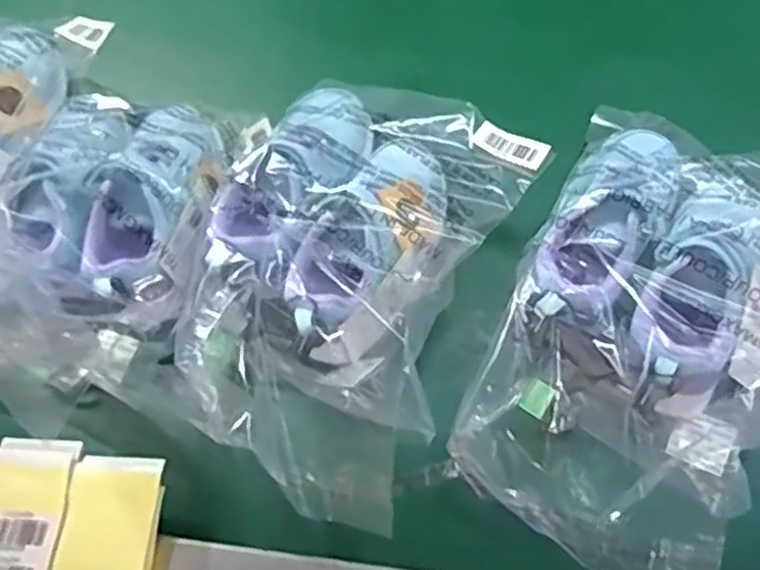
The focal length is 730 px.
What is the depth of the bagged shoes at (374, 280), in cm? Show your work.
Edge pixels: (465, 103), (297, 511)
True size ≈ 30.5 cm
Size in the image = √((465 − 297)² + (511 − 103)²) = 441 px
Distance = focal length × true size / size in the image = 730 × 30.5 / 441 = 50.5 cm
